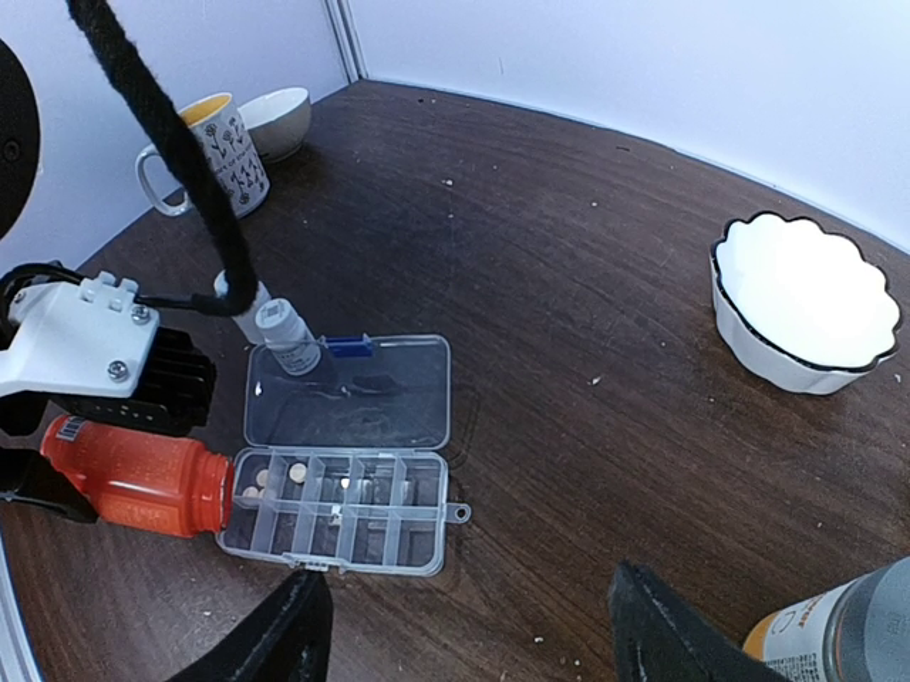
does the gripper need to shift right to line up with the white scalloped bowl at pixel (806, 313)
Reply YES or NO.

YES

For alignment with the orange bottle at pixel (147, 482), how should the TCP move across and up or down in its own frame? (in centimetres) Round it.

Left 15 cm and down 5 cm

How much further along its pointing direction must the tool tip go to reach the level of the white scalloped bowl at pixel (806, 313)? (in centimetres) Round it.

20 cm

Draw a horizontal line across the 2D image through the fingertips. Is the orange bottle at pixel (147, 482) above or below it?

Above

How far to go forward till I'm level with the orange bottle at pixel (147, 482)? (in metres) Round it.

0.08 m

